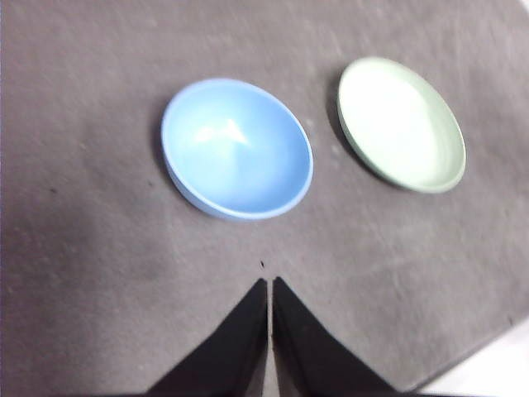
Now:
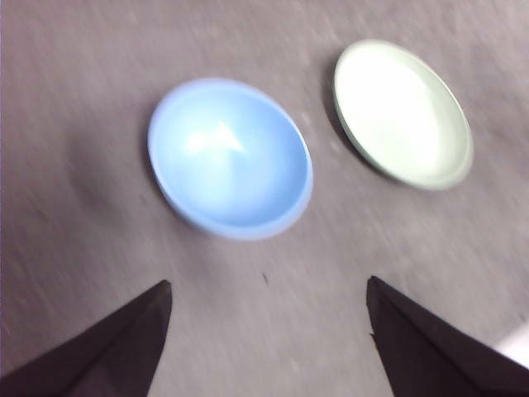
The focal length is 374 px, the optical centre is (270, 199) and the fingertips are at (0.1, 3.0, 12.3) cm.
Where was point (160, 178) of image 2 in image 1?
[170, 161]
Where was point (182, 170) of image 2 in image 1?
[190, 158]
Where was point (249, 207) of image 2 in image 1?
[251, 196]
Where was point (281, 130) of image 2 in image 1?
[286, 127]
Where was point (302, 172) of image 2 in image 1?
[304, 167]
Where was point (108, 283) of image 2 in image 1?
[114, 258]
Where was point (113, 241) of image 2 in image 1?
[120, 220]
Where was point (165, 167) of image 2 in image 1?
[175, 153]
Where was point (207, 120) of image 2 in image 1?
[217, 115]
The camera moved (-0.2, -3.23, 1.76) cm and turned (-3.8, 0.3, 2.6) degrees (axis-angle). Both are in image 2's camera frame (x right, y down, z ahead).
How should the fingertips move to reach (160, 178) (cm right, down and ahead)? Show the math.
Match in image 1: (170, 161)
Lens distortion: small
With the camera's turn undone = (170, 161) rotated by (3.8, -0.3, -2.6) degrees = (165, 140)
Shift in y = 140 − 178 = -38 px
Pixels from centre = 140 − 199 = -59 px
Depth = (focal length × move down − pixels from centre × move ahead) / shift = (374 × (-3.23) − (-59) × 1.76) / (-38) = (-1208.02 − (-103.84)) / (-38) = -1104.18 / (-38) = 29.1 cm
Right of the camera = (x − centre x) × depth / focal length = (160 − 270) × 29.1 / 374 = -8.6 cm
Down from the camera = (y − centre y) × depth / focal length = (178 − 199) × 29.1 / 374 = -1.6 cm
Offset = (right, down, depth) − fingertips = (-8.6, -1.6, 29.1) − (0.1, 3.0, 12.3) = (-8.7, -4.6, 16.8) cm
Between the fingers? no
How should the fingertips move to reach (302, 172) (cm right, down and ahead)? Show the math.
Match in image 1: (304, 167)
Lens distortion: small
With the camera's turn undone = (304, 167) rotated by (3.8, -0.3, -2.6) degrees = (300, 140)
Shift in y = 140 − 172 = -32 px
Pixels from centre = 140 − 199 = -59 px
Depth = (focal length × move down − pixels from centre × move ahead) / shift = (374 × (-3.23) − (-59) × 1.76) / (-32) = (-1208.02 − (-103.84)) / (-32) = -1104.18 / (-32) = 34.5 cm
Right of the camera = (x − centre x) × depth / focal length = (302 − 270) × 34.5 / 374 = 3.0 cm
Down from the camera = (y − centre y) × depth / focal length = (172 − 199) × 34.5 / 374 = -2.5 cm
Offset = (right, down, depth) − fingertips = (3.0, -2.5, 34.5) − (0.1, 3.0, 12.3) = (2.9, -5.5, 22.2) cm
Between the fingers? no
